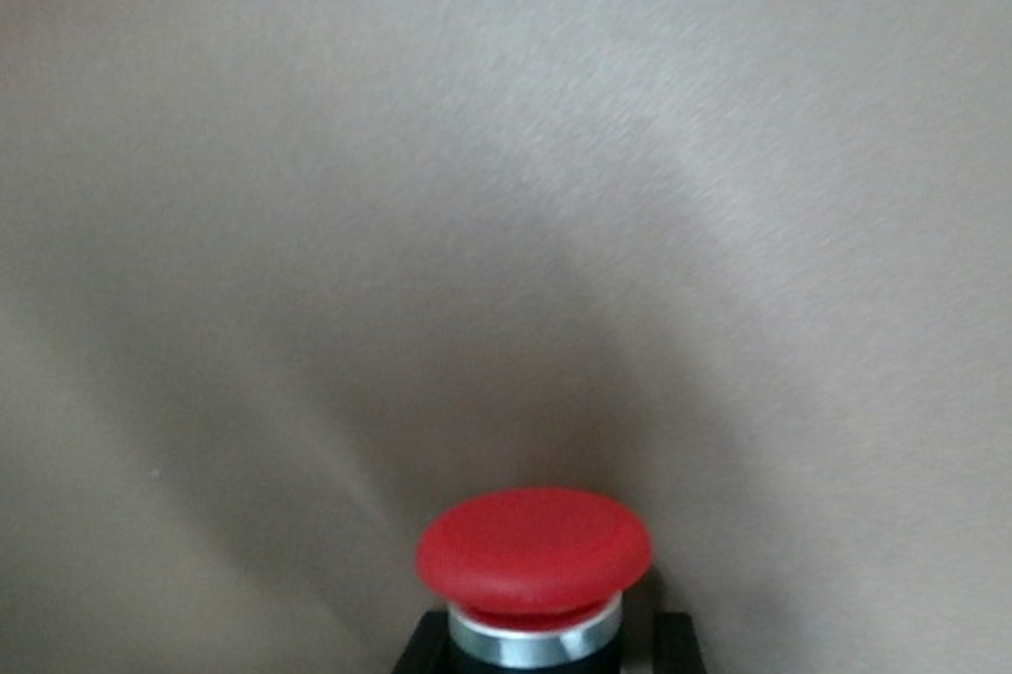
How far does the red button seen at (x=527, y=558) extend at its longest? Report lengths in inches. 1.5in
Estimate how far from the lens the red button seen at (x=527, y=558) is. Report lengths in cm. 12.8cm
